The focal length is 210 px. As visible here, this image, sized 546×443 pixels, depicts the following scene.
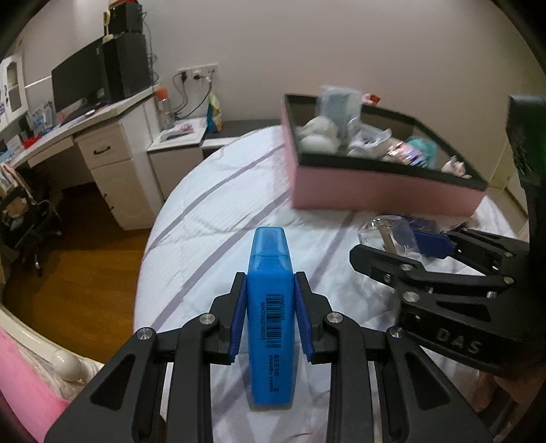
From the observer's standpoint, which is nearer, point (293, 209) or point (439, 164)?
point (293, 209)

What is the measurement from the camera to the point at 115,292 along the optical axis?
82.1 centimetres

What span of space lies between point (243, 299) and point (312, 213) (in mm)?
117

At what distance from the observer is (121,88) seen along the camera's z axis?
67.5 centimetres

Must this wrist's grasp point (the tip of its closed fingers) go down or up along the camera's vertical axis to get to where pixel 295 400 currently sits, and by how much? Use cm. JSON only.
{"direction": "down", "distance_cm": 6.4}

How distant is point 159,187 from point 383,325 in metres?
1.24

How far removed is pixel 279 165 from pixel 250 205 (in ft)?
0.27

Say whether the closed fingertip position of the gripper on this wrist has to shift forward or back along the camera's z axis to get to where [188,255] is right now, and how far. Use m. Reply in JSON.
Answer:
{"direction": "forward", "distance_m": 0.025}

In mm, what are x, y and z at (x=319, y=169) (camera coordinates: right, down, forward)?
(43, -46, 170)

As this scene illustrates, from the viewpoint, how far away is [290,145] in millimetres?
208

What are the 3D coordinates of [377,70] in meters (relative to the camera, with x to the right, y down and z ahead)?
(0.733, -1.031, 0.987)

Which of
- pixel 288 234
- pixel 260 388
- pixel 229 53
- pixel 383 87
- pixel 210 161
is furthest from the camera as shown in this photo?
pixel 383 87

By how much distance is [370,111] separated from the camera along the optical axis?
0.33 metres

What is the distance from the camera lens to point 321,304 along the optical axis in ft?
0.28

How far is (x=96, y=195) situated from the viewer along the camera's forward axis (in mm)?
1339

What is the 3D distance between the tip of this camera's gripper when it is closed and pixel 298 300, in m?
0.04

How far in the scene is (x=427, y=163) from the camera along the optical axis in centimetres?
22.3

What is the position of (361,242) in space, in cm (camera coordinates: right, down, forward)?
(7.2, 1.4, 15.0)

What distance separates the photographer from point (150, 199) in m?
0.99

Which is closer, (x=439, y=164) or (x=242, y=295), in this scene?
(x=242, y=295)

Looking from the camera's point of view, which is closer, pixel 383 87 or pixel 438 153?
pixel 438 153

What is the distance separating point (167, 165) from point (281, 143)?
2.983 ft

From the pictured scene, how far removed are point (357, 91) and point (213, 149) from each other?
0.88 metres

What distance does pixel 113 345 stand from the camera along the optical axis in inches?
25.06

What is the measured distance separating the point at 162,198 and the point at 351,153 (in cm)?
117.0

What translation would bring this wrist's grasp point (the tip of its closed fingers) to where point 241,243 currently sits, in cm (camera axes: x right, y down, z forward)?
(-2.1, -1.9, 3.5)

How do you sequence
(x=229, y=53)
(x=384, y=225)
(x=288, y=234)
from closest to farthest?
(x=384, y=225) → (x=288, y=234) → (x=229, y=53)
